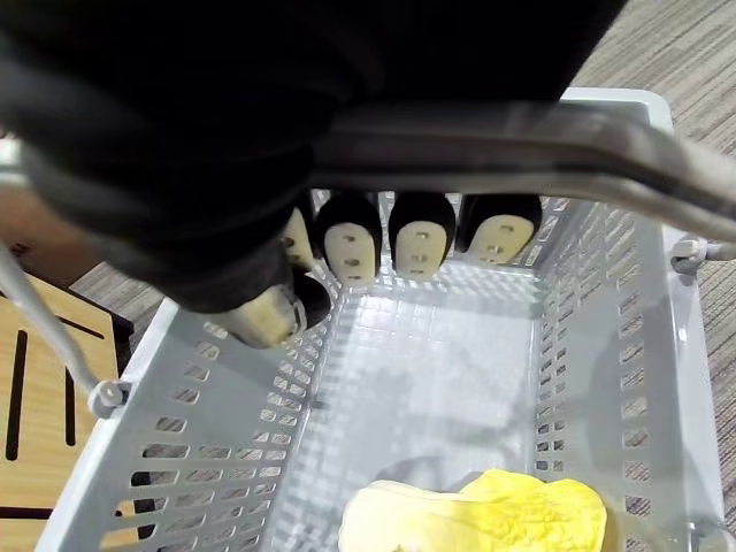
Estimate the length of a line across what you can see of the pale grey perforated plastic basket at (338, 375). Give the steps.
Real span ≈ 25.9 cm
Edge pixels: (124, 376), (707, 374)
Apparent span = √((707 - 124)² + (376 - 374)²) = 583 px
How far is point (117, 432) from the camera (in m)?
0.163
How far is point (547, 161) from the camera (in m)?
0.064
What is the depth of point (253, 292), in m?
0.078
